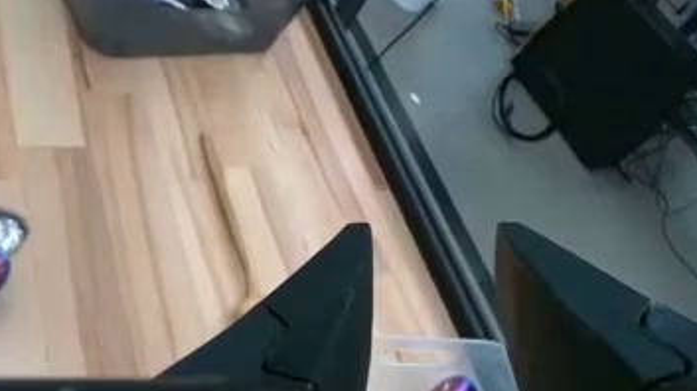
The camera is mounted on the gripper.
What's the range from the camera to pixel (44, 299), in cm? 37.5 cm
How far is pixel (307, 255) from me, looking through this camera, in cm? 48.7 cm
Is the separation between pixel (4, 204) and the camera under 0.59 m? Yes
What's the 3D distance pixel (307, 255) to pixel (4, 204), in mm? 202 mm
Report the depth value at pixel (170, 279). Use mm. 421 mm
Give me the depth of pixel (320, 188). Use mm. 534 mm
